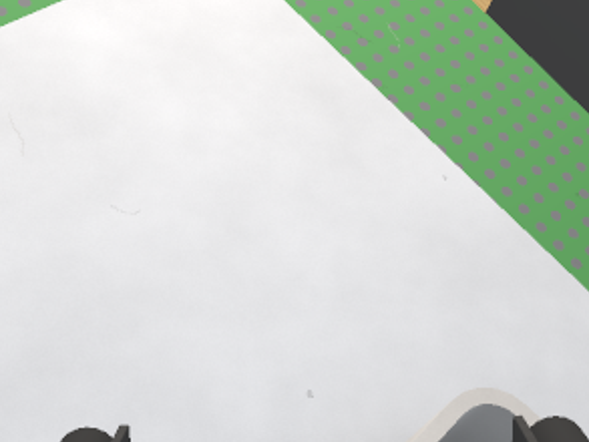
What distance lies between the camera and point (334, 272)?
1.020 feet

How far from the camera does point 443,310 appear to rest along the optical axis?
31.2 cm

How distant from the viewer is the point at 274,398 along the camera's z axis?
0.914ft

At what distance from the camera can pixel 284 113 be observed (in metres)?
0.347

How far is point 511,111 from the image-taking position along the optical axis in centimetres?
37.8

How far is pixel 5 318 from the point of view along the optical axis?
274 millimetres

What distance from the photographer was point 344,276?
311 millimetres

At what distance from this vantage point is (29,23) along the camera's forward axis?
343 millimetres
